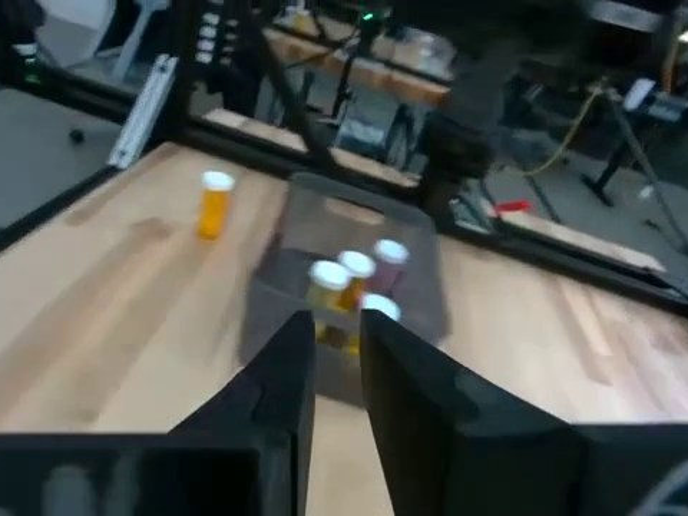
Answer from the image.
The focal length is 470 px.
Give me the range from the camera to the spot at pixel (648,37). Report lengths in metres. Answer in JSON.
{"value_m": 0.26}
Relative to the camera, is the spot at pixel (340,273) farther off than the spot at pixel (25,148)? Answer in JSON.
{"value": false}
whats closer to the camera the spot at pixel (287,29) or the spot at pixel (685,326)
Answer in JSON.
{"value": "spot at pixel (685,326)"}
Please report the distance between the lens and the spot at pixel (78,136). Report lengths in metres. Answer in JSON.
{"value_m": 2.30}
What's the depth of the spot at pixel (9,123) in this frame in metres? Answer in JSON.
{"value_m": 2.19}
Q: distance between the spot at pixel (78,136) and the spot at pixel (25,148) in metres? Answer in JSON.
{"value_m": 0.30}
How far are the spot at pixel (287,29) and the spot at pixel (9,123) from each other in metres? Answer in JSON.
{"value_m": 1.58}
